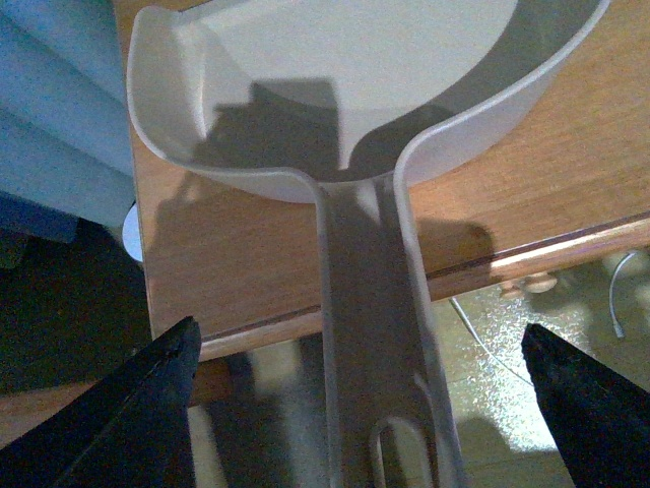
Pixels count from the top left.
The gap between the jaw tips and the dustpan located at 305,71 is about 17 centimetres.
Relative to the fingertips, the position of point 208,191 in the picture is higher.
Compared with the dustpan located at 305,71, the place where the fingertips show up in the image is lower.
